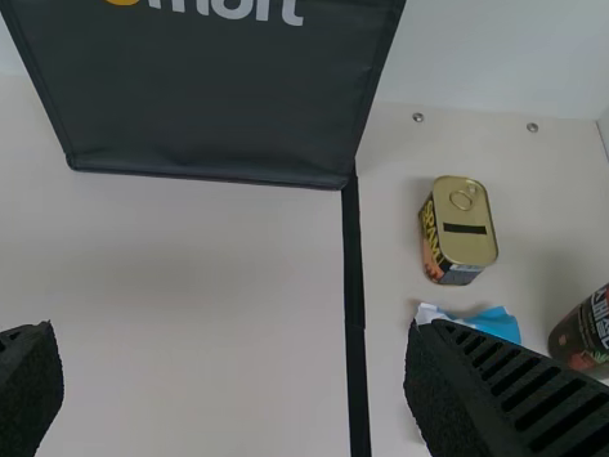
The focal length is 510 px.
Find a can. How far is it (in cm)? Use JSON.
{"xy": [456, 216], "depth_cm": 47.7}
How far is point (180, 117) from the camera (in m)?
0.46
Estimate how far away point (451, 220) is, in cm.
47.5
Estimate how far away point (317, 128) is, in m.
0.47
